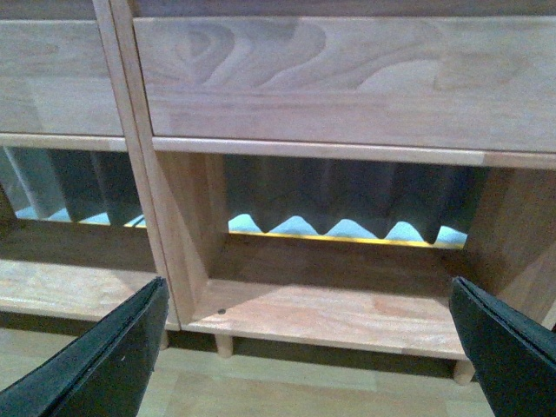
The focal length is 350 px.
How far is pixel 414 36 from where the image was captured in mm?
336

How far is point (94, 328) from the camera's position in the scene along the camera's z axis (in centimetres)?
7.7

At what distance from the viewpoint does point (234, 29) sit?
0.359 metres

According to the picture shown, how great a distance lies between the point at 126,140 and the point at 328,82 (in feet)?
0.862

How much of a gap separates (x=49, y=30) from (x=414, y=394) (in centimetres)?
83.9

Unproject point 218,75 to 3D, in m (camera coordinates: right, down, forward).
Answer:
(-0.066, -0.152, 0.381)

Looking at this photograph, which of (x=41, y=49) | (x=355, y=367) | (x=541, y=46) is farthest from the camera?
(x=355, y=367)

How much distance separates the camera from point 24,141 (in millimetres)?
467

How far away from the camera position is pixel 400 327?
0.630 meters

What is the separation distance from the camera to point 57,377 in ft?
0.209

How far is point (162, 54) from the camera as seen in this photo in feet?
1.251

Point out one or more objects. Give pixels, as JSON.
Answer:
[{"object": "yellow strip", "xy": [347, 239]}]

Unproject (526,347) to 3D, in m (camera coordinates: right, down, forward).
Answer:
(0.053, 0.029, 0.073)

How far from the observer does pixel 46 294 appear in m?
0.713

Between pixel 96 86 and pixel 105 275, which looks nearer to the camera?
pixel 96 86

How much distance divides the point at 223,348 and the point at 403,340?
36.4 cm

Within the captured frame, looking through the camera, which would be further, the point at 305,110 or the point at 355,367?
the point at 355,367

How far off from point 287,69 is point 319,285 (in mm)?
480
